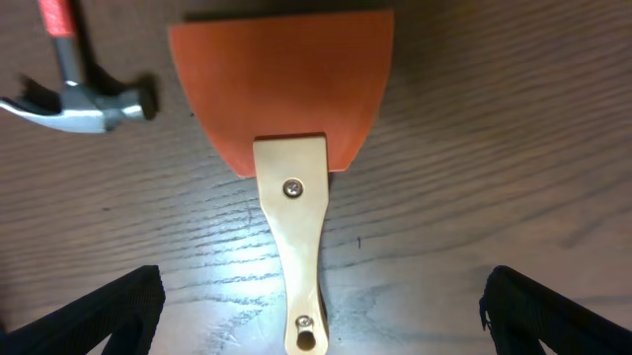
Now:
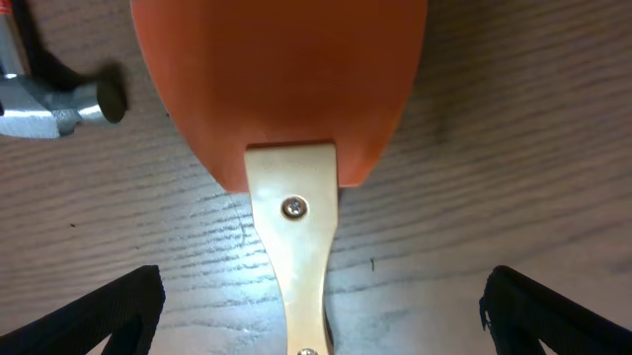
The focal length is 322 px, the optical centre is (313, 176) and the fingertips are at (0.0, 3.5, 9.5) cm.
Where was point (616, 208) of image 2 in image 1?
[559, 191]
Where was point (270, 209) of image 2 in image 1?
[273, 190]
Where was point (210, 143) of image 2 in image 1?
[227, 135]
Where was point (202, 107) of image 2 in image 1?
[221, 107]
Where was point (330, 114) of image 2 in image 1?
[321, 112]
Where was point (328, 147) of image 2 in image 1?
[319, 138]
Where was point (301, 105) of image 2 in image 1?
[298, 104]
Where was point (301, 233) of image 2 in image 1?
[299, 210]
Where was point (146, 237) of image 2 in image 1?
[167, 219]
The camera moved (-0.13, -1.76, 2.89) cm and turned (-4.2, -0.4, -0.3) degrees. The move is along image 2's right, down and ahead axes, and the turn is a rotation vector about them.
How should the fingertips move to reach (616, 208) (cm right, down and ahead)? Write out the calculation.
Match in image 1: (559, 191)
Lens distortion: small
With the camera's turn undone = (559, 191) rotated by (4.2, 0.4, 0.3) degrees = (562, 169)
Shift in x = 562 − 616 = -54 px
Pixels from centre = 562 − 313 = 249 px
Depth = (focal length × move right − pixels from centre × move ahead) / shift = (322 × (-0.13) − 249 × 2.89) / (-54) = (-41.86 − 719.61) / (-54) = -761.47 / (-54) = 14.1 cm
Right of the camera ≈ 13.5 cm
Down from the camera ≈ 1.4 cm
Offset = (right, down, depth) − fingertips = (13.5, 1.4, 14.1) − (0.0, 3.5, 9.5) = (13.5, -2.1, 4.6) cm
Would closing now pinch that exact spot? no
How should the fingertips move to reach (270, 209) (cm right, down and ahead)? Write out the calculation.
Match in image 1: (273, 190)
Lens distortion: small
With the camera's turn undone = (273, 190) rotated by (4.2, 0.4, 0.3) degrees = (275, 166)
Shift in y = 166 − 209 = -43 px
Pixels from centre = 166 − 176 = -10 px
Depth = (focal length × move down − pixels from centre × move ahead) / shift = (322 × (-1.76) − (-10) × 2.89) / (-43) = (-566.72 − (-28.9)) / (-43) = -537.82 / (-43) = 12.5 cm
Right of the camera = (x − centre x) × depth / focal length = (270 − 313) × 12.5 / 322 = -1.7 cm
Down from the camera = (y − centre y) × depth / focal length = (209 − 176) × 12.5 / 322 = 1.3 cm
Offset = (right, down, depth) − fingertips = (-1.7, 1.3, 12.5) − (0.0, 3.5, 9.5) = (-1.7, -2.2, 3.0) cm
Would closing now pinch that exact spot? no
